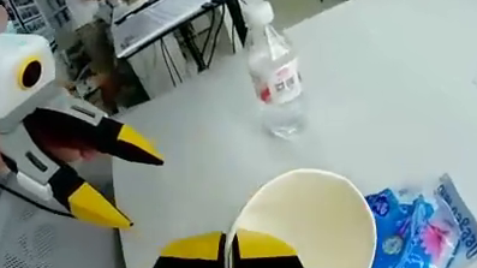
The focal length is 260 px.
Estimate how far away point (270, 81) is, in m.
0.27
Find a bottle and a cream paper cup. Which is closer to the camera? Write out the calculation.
Bottle: pixel (272, 58), depth: about 25.8 cm
Cream paper cup: pixel (311, 209), depth: about 11.0 cm
Comparison: 11.0 < 25.8
Closer: cream paper cup
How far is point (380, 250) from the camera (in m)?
0.16
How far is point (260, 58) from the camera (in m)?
0.26
